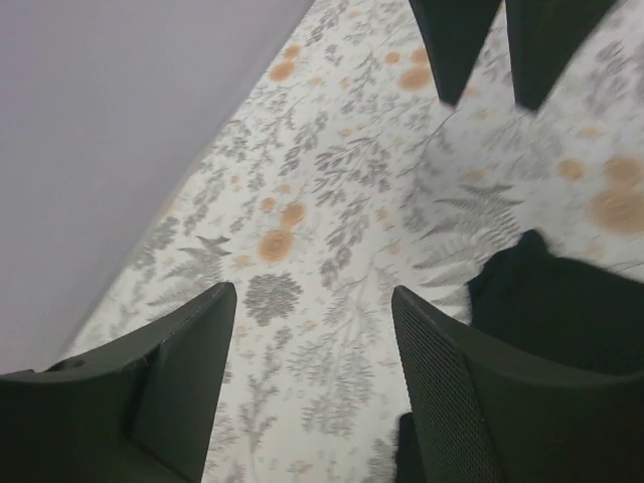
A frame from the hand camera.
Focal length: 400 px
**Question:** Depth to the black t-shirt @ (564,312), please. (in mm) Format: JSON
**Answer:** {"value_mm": 288}

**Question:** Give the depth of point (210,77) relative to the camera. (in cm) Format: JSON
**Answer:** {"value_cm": 55.2}

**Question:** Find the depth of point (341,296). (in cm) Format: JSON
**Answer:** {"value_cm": 36.9}

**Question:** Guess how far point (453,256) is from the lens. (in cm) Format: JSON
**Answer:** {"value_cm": 35.0}

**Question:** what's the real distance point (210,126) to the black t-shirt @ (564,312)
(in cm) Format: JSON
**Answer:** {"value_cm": 49.1}

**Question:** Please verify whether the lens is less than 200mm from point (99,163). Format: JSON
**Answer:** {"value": false}

